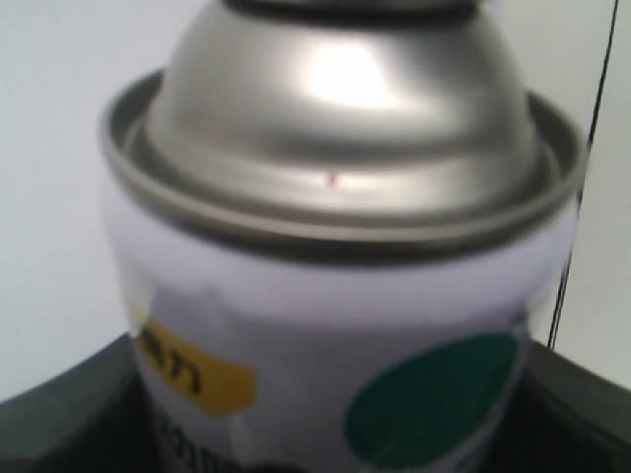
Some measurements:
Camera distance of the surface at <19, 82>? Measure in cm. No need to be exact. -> Roughly 15 cm.
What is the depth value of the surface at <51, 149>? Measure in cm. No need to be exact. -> It's 16 cm away.
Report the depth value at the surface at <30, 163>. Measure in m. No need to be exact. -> Approximately 0.16 m.
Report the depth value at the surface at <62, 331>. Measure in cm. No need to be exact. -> I'd estimate 17 cm.
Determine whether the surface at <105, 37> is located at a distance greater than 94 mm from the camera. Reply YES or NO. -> YES
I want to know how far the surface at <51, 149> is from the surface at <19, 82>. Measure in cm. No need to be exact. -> Straight line: 2 cm.
